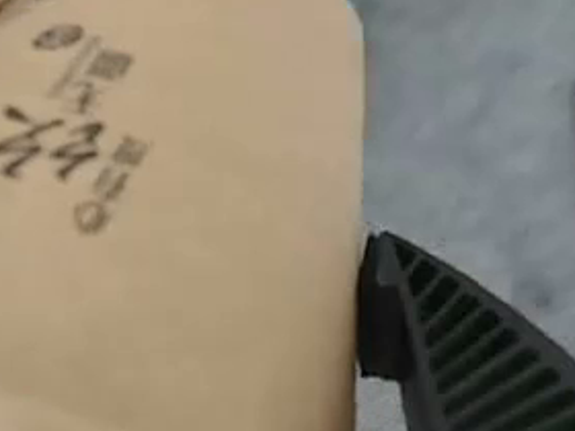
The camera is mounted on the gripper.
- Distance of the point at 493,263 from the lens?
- It's about 37.1 centimeters away.
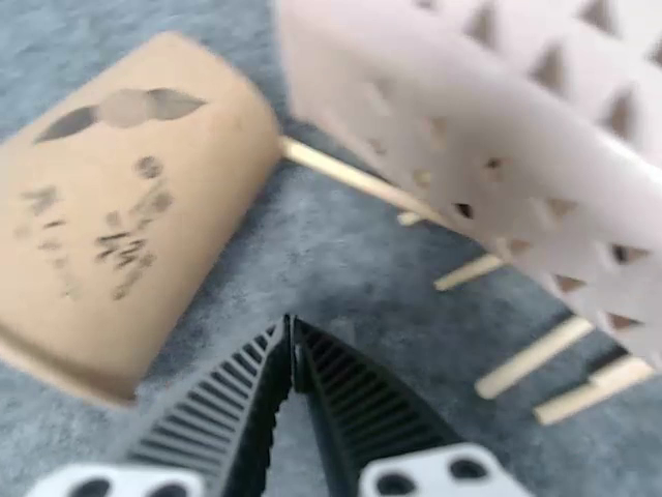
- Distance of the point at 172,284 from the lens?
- It's about 11.9 centimeters away.
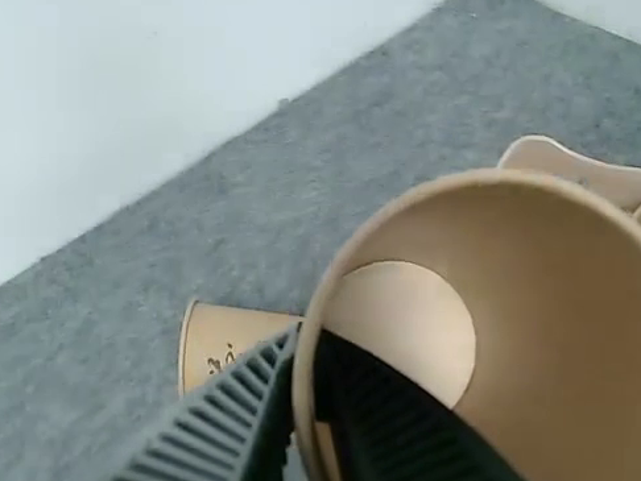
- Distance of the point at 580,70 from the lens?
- It's about 49.1 centimeters away.
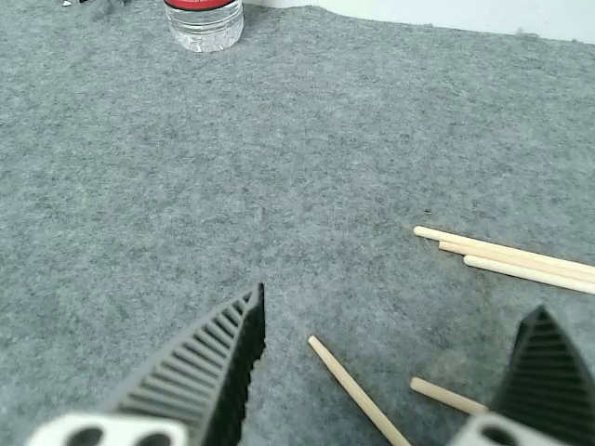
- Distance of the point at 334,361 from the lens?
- It's about 17.4 centimeters away.
